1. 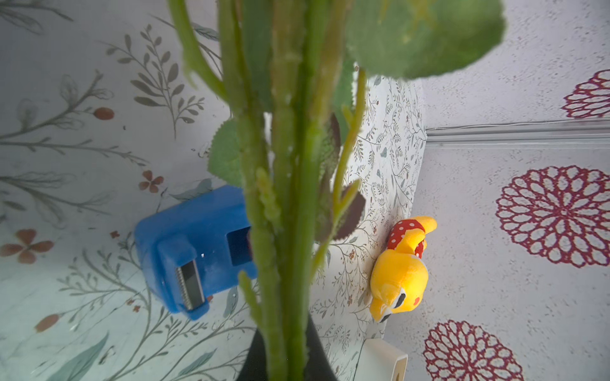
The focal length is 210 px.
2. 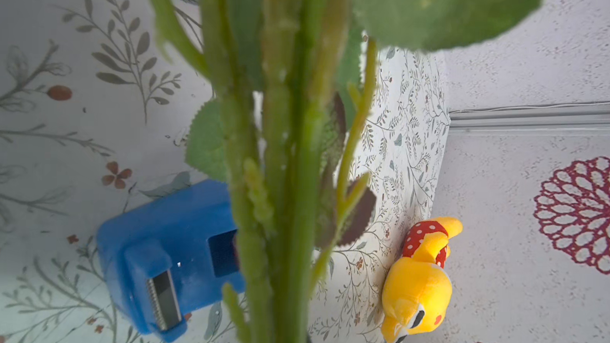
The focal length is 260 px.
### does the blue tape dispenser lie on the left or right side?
left

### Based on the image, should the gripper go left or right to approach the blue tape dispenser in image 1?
left

